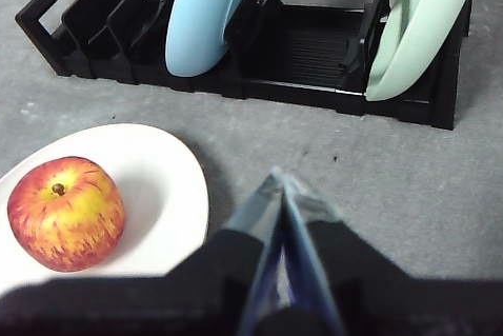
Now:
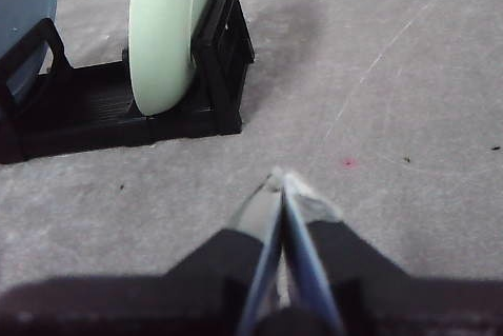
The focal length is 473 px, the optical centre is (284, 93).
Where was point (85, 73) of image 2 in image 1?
[295, 10]
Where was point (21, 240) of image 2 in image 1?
[251, 187]
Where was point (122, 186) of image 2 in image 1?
[335, 158]
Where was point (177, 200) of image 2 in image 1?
[389, 192]
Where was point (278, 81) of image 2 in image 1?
[497, 72]
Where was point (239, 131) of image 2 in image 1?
[451, 128]
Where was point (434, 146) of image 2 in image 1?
out of view
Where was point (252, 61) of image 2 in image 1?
[466, 35]
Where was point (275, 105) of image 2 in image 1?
[492, 105]
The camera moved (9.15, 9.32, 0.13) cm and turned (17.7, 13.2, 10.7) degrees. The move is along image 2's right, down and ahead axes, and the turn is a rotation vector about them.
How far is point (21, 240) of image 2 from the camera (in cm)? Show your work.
Match in image 1: (251, 187)
Lens distortion: small
Without the rotation = (251, 187) rotated by (-17.7, -13.2, -10.7) degrees = (163, 379)
Parallax in x = 163 − 21 = 142 px
Pixels from centre = 163 − 284 = -121 px
Depth = (focal length × move right − pixels from centre × move ahead) / parallax = (473 × 9.15 − (-121) × 0.13) / 142 = (4327.95 − (-15.73)) / 142 = 4343.68 / 142 = 30.6 cm
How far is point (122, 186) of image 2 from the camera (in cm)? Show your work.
Match in image 1: (335, 158)
Lens distortion: small
Without the rotation = (335, 158) rotated by (-17.7, -13.2, -10.7) degrees = (252, 317)
Parallax in y = 317 − 186 = 131 px
Pixels from centre = 317 − 93 = 224 px
Depth = (focal length × move down − pixels from centre × move ahead) / parallax = (473 × 9.32 − 224 × 0.13) / 131 = (4408.36 − 29.12) / 131 = 4379.24 / 131 = 33.4 cm
